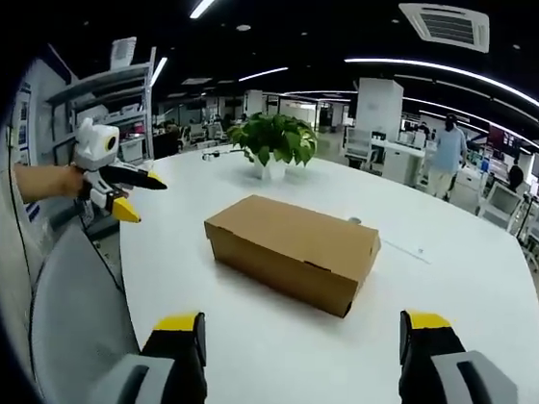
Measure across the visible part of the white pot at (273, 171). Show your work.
Real span ~ 13.5 cm
Edges: (254, 167), (285, 167)
Span in the image = 285 - 254 = 31 px
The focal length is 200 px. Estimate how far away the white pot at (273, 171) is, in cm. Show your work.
Distance from the camera = focal length * real span / span in the image = 200 * 13.5 / 31 = 87.1 cm
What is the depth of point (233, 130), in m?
0.76
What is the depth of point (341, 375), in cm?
21.3
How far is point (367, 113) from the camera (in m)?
4.92
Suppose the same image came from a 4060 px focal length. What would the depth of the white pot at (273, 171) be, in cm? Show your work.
Distance from the camera = focal length * real span / span in the image = 4060 * 13.5 / 31 = 1768.1 cm
